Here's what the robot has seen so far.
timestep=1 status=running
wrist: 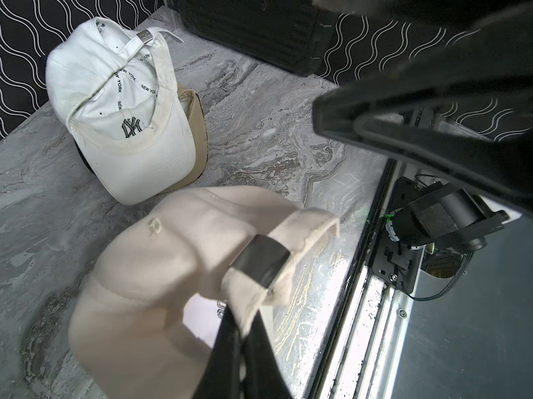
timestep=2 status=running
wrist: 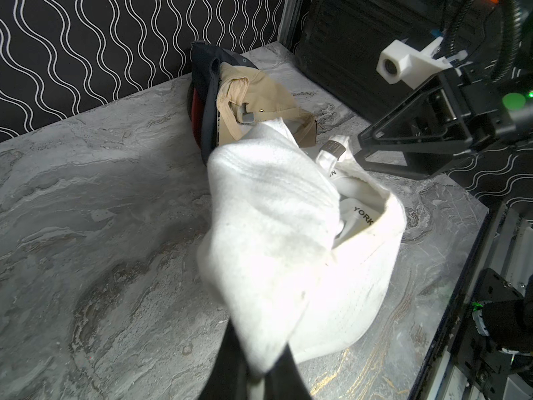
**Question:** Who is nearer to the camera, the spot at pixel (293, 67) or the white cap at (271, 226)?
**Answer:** the white cap at (271, 226)

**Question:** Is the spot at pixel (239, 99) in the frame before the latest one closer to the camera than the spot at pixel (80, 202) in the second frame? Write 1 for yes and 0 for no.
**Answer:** 0

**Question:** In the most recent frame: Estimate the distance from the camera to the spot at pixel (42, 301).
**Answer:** 28 centimeters

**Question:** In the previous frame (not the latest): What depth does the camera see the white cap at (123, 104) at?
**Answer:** 32 centimeters

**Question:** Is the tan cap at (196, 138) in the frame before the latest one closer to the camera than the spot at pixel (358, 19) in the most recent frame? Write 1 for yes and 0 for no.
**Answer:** 1

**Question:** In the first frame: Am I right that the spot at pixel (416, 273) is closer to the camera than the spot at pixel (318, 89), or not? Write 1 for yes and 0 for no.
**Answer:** 1

